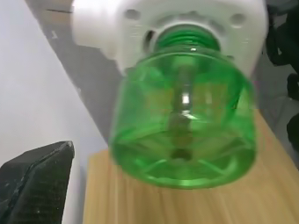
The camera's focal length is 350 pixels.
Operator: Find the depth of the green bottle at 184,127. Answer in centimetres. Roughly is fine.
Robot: About 10 cm
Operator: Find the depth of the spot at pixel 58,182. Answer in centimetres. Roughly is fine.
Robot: About 9 cm
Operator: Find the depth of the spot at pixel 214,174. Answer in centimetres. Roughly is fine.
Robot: About 11 cm
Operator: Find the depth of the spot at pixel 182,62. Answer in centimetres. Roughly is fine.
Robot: About 10 cm
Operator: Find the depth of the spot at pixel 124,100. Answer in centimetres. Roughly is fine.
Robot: About 11 cm
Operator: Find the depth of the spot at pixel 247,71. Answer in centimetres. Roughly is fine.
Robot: About 13 cm
